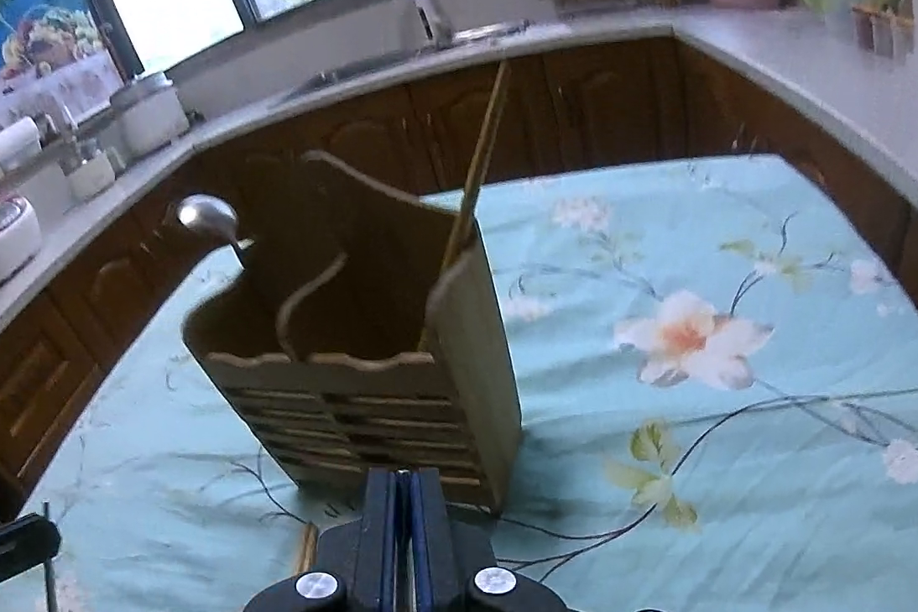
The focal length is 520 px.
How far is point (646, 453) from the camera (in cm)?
26.2
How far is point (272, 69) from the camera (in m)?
1.812
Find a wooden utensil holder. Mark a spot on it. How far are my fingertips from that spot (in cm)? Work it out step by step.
Where the fingertips would meet: pixel (399, 490), depth ~ 12.9 cm
Wooden utensil holder: pixel (308, 342), depth ~ 23.6 cm
Forward = object depth - fingertip depth = 23.6 - 12.9 = 10.7 cm
Right of the fingertips ~ -4.1 cm
Down from the fingertips ~ -3.9 cm
Distance = sqrt(forward**2 + right**2 + down**2) = sqrt(10.7**2 + (-4.1)**2 + (-3.9)**2) = 12.1 cm
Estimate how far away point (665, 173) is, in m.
0.484
